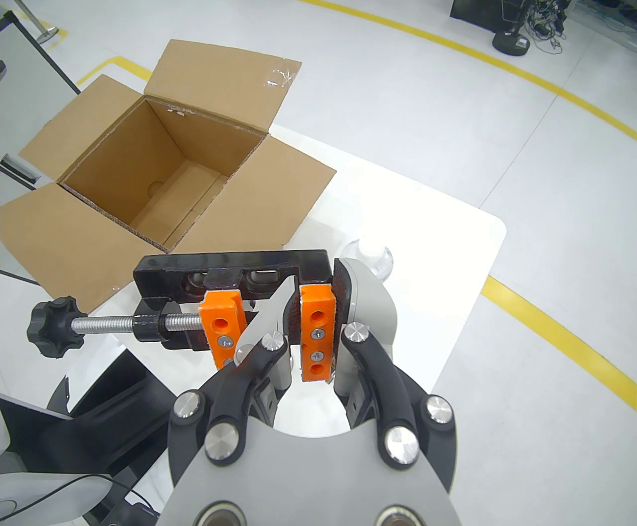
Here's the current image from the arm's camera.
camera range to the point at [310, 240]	47.5 cm
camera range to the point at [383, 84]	160.9 cm
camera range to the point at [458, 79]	158.1 cm
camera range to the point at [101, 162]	42.7 cm
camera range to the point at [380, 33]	186.2 cm
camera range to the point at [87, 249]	29.7 cm
